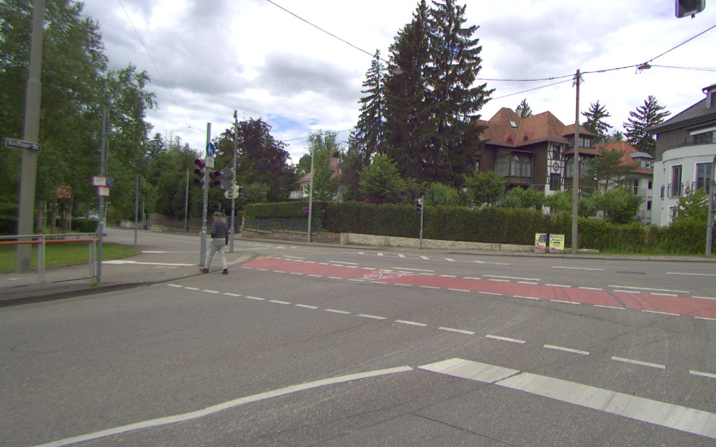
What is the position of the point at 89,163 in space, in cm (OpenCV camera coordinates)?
(-1174, -252, 1926)

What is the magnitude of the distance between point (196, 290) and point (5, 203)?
20.2 metres

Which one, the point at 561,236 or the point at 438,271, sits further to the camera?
the point at 561,236

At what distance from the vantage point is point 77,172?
1820 cm

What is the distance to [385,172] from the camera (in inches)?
1320

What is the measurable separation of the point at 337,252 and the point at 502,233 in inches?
510

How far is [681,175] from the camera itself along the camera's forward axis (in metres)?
31.0

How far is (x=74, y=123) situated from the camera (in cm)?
1917

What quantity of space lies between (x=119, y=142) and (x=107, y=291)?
44.4 ft

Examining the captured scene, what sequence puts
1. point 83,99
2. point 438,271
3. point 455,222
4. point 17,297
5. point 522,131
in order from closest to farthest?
point 17,297
point 438,271
point 83,99
point 455,222
point 522,131

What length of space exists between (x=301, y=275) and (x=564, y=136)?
159 feet

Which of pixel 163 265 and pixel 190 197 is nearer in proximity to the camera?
pixel 163 265

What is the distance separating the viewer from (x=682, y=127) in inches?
1355

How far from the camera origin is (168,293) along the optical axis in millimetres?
8706

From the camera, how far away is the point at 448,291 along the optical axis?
27.6ft

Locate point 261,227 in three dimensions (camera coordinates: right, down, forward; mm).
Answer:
(-9025, 371, 40810)

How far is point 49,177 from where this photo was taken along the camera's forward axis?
16.9m

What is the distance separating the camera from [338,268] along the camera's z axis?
1242cm

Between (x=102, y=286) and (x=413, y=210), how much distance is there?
75.2ft

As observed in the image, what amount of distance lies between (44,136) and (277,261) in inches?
441

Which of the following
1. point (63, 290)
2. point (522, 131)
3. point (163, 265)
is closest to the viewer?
point (63, 290)

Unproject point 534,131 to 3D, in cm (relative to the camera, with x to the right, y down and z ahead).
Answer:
(2206, -1108, 5201)

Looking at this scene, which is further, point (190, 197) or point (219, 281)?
point (190, 197)
